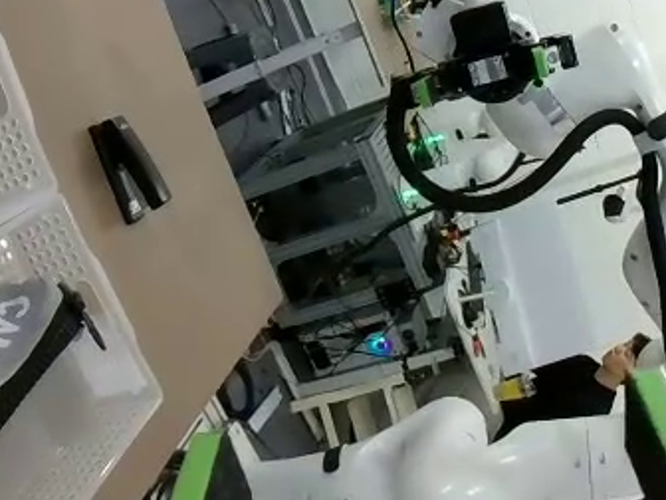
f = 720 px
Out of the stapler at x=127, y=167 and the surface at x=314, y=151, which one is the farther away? It's the surface at x=314, y=151.
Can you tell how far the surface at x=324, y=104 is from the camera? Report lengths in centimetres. Somewhere near 388 centimetres.
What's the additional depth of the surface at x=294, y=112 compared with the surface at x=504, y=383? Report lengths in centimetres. By about 84 centimetres.
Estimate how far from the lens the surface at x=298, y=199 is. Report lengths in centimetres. 276 centimetres or so.
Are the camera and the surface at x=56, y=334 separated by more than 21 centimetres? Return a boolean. true
